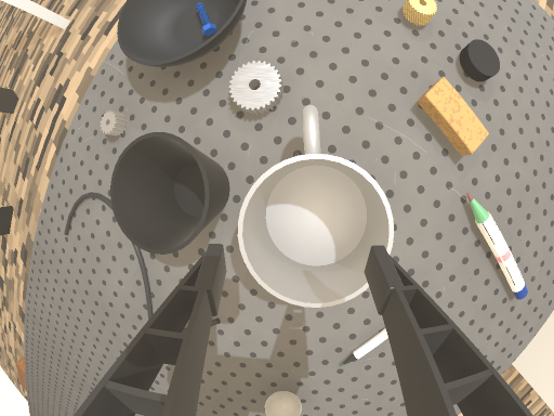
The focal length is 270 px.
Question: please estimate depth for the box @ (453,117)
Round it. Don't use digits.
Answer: Eighteen centimetres

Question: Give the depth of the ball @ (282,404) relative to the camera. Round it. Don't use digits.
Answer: Twenty-two centimetres

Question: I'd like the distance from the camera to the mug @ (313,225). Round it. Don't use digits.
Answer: Twenty-two centimetres

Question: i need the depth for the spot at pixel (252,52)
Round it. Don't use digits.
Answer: Twenty-two centimetres

